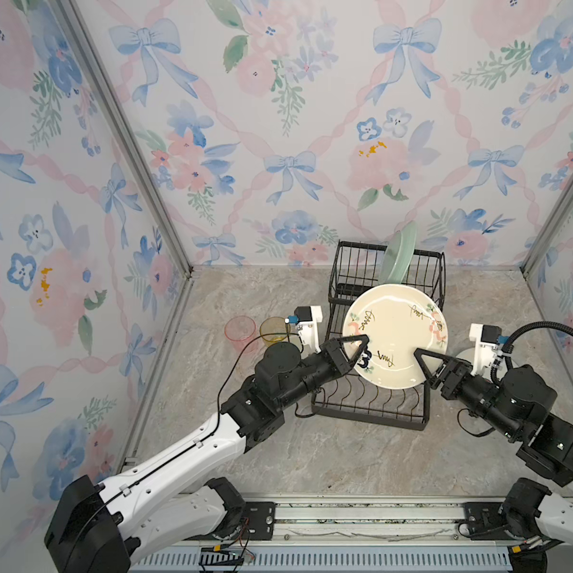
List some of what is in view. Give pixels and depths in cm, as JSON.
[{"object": "pink glass cup", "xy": [235, 327], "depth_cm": 96.6}, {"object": "aluminium base rail", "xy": [430, 535], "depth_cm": 73.9}]
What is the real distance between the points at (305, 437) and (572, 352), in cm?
81.2
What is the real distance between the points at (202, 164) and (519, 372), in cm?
91.9
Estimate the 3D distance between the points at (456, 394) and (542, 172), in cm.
75.3
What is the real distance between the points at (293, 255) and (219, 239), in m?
0.25
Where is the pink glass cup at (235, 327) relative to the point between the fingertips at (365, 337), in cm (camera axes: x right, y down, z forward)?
-32.9, -0.2, 27.5
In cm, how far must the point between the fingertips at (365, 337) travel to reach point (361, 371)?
6.8
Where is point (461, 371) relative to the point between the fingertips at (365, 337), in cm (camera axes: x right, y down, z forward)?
14.9, 4.6, -10.4
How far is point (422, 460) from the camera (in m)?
0.84
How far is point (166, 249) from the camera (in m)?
1.15
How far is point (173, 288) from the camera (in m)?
1.20
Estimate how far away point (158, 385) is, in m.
0.98
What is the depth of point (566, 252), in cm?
108.0
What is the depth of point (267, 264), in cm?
125.8
